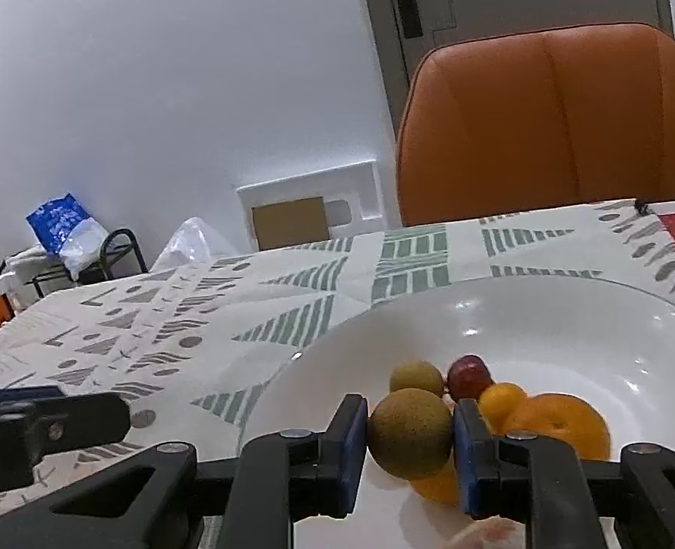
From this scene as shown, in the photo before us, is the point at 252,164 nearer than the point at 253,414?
No

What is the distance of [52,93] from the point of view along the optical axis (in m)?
1.827

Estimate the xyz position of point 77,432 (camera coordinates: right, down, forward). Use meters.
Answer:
(-0.086, 0.050, 0.166)

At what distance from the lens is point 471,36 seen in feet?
4.889

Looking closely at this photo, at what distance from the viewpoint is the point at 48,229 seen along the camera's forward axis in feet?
5.941

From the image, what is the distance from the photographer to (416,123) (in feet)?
2.225

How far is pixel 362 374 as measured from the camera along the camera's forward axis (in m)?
0.284

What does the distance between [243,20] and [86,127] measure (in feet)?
2.308

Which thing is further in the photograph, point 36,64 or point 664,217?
point 36,64

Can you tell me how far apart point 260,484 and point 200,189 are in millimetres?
1862

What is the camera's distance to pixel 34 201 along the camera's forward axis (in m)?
2.025

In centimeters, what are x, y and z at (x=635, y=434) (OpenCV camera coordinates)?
(12.1, 6.7, 20.3)

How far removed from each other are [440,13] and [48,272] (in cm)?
164.1

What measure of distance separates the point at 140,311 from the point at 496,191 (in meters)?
0.447

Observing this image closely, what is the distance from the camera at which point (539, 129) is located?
69.4 cm

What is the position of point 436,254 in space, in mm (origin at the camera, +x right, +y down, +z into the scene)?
(77, -16, 442)

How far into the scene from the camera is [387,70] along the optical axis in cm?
158.2

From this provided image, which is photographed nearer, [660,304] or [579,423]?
[579,423]

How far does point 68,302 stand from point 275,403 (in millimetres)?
439

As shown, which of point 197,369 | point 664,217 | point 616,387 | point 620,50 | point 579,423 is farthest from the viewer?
point 620,50

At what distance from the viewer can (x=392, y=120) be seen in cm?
164.1

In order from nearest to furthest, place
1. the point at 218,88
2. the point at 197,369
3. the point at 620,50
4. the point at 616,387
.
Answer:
the point at 616,387 → the point at 197,369 → the point at 620,50 → the point at 218,88

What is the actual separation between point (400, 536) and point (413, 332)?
0.120 meters
